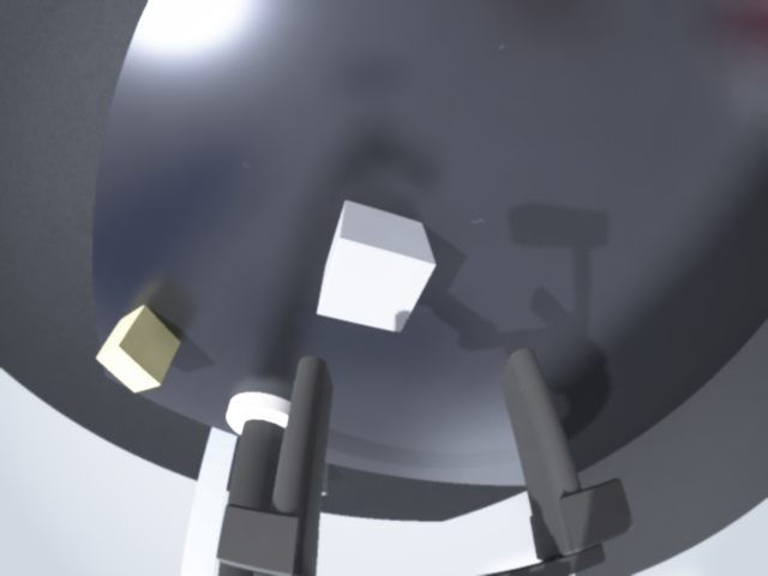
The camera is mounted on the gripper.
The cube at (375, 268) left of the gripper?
yes

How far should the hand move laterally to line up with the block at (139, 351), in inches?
left: 8.3 inches

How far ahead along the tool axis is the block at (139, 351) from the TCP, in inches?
2.2 inches

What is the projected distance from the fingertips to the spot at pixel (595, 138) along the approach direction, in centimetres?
11.0 centimetres

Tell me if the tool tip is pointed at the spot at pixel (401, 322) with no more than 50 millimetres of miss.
yes

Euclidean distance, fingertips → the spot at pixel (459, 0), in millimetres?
177 millimetres

